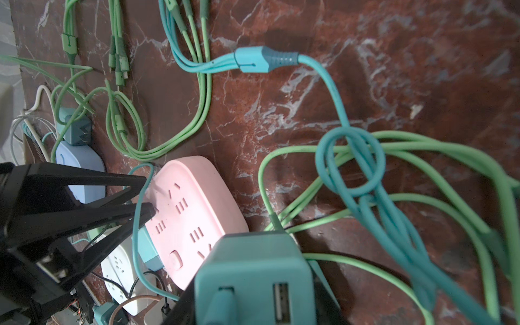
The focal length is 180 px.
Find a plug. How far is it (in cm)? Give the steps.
Position in the image: (257, 59)
Edge pixels: (235, 59), (297, 59)
Span in pixels = 297 − 235 = 62 px
Actual span ≈ 4.1 cm
Distance from the camera = focal length × actual span / span in pixels = 180 × 4.1 / 62 = 11.9 cm
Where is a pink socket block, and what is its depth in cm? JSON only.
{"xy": [197, 211], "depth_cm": 14.1}
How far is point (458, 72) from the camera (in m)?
0.08
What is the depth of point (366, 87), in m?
0.10
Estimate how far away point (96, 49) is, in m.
0.24
